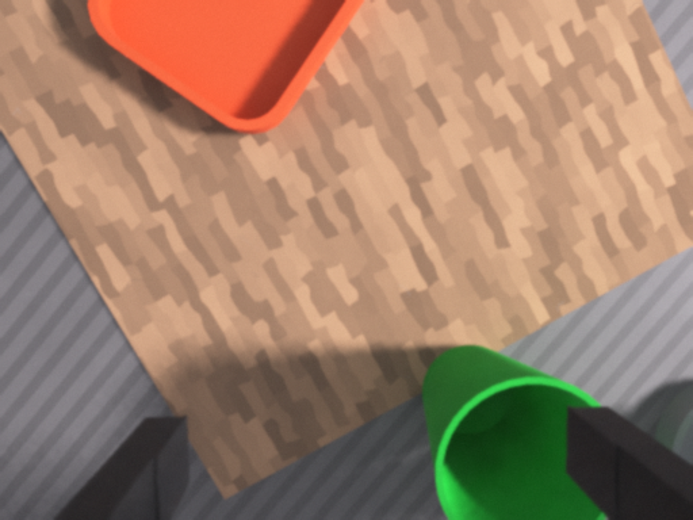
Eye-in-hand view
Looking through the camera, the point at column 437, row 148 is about 0.344 metres away.
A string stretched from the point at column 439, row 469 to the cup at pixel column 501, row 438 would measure 0.108 metres.
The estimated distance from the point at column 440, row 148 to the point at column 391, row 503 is 0.226 metres.
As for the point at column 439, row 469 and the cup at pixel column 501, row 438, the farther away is the cup at pixel column 501, row 438.
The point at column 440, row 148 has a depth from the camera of 0.344 metres.
